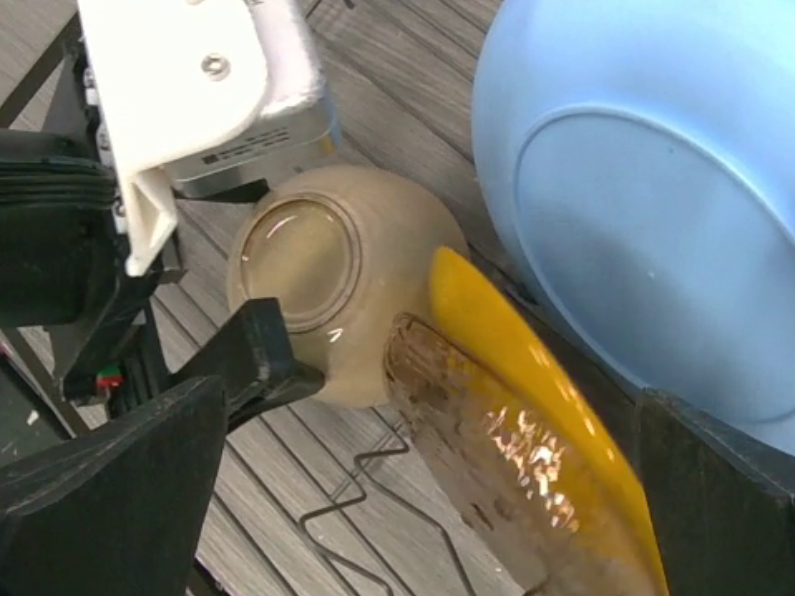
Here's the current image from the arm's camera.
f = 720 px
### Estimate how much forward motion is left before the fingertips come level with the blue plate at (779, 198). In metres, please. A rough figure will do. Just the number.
0.04

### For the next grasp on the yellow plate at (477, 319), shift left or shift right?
right

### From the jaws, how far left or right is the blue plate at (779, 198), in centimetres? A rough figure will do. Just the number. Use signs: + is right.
+8

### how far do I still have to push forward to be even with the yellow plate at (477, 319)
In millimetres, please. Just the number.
63

